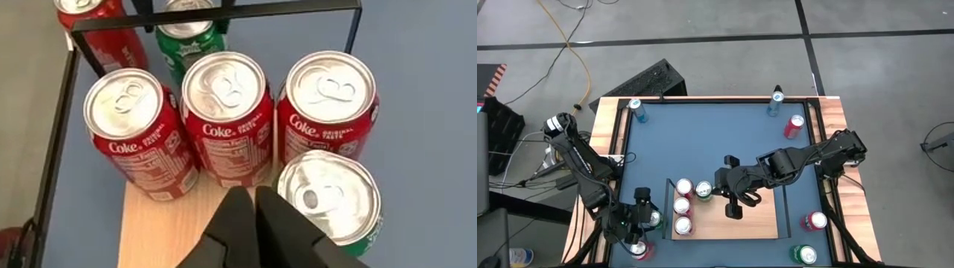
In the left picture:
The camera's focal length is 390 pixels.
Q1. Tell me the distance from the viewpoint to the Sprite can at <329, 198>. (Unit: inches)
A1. 8.4 inches

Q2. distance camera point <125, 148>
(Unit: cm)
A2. 25.0 centimetres

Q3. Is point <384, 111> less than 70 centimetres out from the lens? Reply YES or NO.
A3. YES

